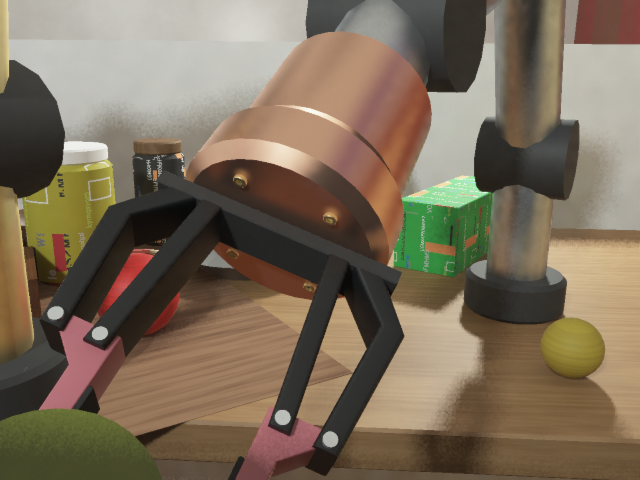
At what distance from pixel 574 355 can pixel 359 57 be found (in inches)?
11.07

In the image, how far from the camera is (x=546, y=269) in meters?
0.552

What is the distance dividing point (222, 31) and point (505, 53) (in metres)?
3.624

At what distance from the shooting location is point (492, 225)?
21.54 inches

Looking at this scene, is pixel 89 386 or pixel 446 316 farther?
pixel 446 316

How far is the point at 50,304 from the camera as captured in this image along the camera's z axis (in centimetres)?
18.5

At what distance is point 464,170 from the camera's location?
1.009 metres

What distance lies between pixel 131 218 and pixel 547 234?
1.364 feet

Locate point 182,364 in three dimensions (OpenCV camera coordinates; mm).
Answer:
(-102, 92, 452)

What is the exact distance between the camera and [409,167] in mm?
246

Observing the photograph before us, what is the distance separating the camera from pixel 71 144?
0.624 meters

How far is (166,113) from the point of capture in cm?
101.3

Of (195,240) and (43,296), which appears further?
(43,296)

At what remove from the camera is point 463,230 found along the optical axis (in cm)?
65.6

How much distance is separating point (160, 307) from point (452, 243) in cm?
47.7

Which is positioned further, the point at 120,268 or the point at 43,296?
the point at 43,296

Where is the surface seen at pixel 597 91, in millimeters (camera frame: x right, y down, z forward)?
(438, -234, 964)
